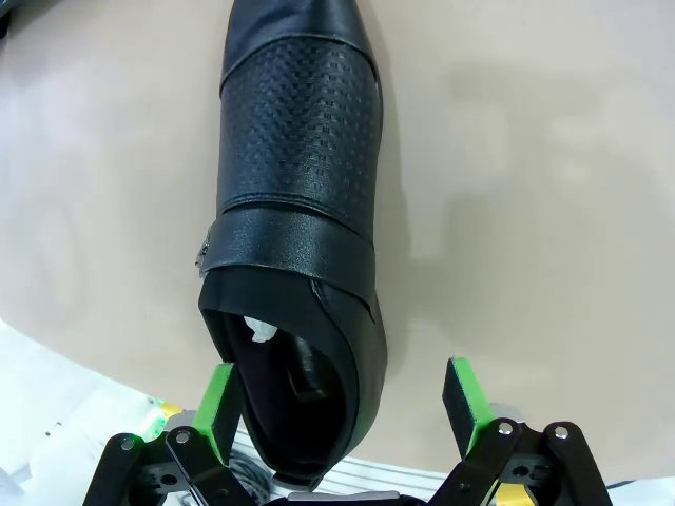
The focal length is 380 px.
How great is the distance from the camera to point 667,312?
169 mm

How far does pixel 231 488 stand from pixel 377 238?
16.0 cm

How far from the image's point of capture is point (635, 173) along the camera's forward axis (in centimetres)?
15.4

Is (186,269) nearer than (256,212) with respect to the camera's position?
No

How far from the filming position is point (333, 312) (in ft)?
0.448

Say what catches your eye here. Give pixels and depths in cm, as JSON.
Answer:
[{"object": "shoe", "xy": [301, 158], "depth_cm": 14.5}]

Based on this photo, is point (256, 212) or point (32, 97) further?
point (32, 97)

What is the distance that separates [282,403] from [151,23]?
10.08 inches

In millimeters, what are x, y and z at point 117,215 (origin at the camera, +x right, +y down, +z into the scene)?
(-179, -37, 275)

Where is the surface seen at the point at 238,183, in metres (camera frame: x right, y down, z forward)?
(-0.040, -0.031, 0.149)

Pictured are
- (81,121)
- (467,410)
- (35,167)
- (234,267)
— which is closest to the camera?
(467,410)

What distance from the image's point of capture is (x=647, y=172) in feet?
0.495

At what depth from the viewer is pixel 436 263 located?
8.22 inches

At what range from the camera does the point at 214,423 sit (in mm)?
105

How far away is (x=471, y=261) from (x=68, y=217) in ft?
1.141

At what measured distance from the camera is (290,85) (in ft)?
0.484

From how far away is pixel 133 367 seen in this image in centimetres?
34.4

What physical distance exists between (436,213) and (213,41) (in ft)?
0.553
